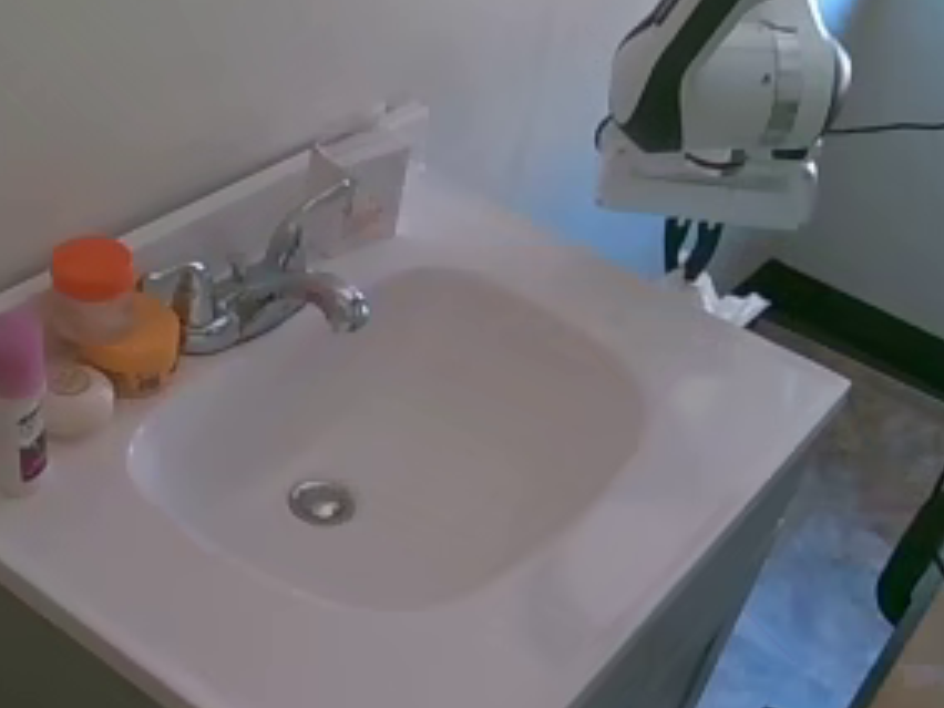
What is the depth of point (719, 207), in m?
1.188
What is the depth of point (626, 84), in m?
0.994
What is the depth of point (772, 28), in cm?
99.2
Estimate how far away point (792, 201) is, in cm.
117.2
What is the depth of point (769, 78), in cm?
97.9
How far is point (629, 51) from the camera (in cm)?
99.7
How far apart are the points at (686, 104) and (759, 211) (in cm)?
24.8
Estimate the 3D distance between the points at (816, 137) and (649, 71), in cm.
15.3
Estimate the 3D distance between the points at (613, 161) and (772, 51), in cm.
20.9
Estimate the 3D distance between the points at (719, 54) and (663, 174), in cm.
25.5
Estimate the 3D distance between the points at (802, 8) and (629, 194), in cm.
23.4
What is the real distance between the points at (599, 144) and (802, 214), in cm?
19.3
